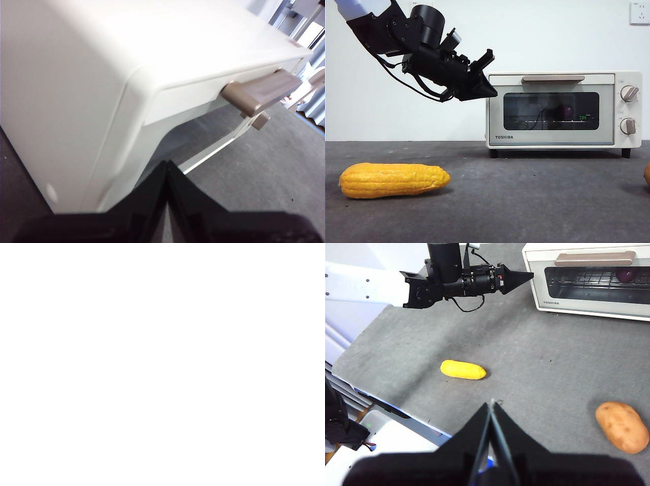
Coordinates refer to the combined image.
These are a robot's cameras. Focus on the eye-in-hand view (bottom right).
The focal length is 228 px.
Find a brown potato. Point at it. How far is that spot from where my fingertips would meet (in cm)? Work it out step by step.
Where the fingertips would meet: pixel (491, 407), depth: about 13.4 cm
Brown potato: pixel (622, 427), depth: about 36.2 cm
Ahead = object depth - fingertip depth = 36.2 - 13.4 = 22.8 cm
Right of the fingertips: about 20.6 cm
Down from the fingertips: about 7.4 cm
Straight-line distance = sqrt(ahead^2 + right^2 + down^2) = sqrt(22.8^2 + 20.6^2 + 7.4^2) = 31.6 cm
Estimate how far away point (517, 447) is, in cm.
8.2
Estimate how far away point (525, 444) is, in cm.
8.6
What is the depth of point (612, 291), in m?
0.477
